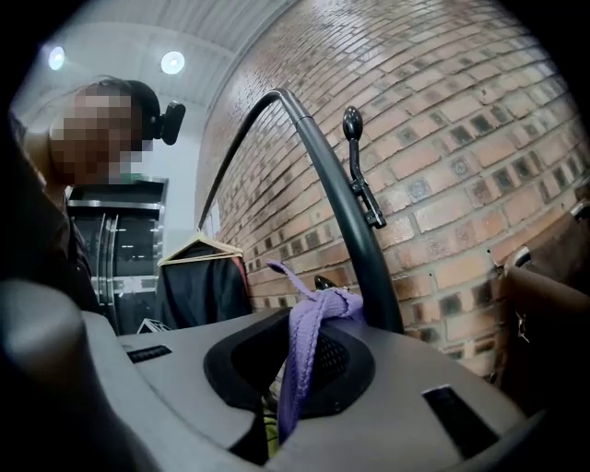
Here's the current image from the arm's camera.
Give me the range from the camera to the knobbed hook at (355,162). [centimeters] 11.7 centimeters
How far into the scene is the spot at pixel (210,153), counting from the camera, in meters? 1.631 meters
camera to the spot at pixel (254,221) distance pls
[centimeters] 66.5 centimeters
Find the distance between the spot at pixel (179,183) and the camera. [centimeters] 225.9 centimeters
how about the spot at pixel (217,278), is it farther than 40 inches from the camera no
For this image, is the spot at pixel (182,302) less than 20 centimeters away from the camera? no
